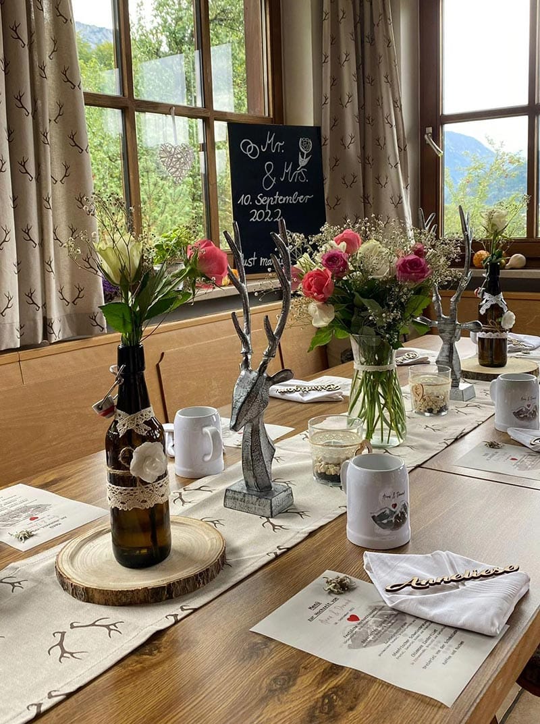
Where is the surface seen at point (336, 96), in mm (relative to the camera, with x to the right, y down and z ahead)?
(330, -1318, 3598)

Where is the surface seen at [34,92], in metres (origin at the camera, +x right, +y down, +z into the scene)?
(-0.76, -0.87, 2.35)

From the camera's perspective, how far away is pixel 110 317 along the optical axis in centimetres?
91

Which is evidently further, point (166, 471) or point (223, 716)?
point (166, 471)

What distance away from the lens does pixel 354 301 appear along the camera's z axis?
147 centimetres

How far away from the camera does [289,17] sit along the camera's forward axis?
12.0 feet

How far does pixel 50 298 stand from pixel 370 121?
2094mm

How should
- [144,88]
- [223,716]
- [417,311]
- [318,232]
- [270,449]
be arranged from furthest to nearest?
[318,232] > [144,88] > [417,311] > [270,449] > [223,716]

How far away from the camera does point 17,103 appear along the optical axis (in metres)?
2.29

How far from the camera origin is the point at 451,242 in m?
1.63

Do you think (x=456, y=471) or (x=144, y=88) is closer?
(x=456, y=471)

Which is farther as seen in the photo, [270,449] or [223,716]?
[270,449]

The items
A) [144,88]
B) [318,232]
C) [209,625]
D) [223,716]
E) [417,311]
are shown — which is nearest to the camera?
[223,716]

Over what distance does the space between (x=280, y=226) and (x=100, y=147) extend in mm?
1871

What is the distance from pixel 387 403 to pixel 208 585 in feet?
2.23

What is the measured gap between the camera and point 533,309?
12.0ft

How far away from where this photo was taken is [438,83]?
4.02 metres

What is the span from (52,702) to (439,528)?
0.62 m

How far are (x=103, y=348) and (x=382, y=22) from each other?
229cm

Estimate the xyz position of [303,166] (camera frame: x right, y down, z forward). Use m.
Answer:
(0.16, -0.95, 3.55)

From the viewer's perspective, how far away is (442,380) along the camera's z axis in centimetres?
175

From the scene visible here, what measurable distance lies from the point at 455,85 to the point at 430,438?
2994mm

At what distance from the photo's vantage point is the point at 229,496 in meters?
1.23
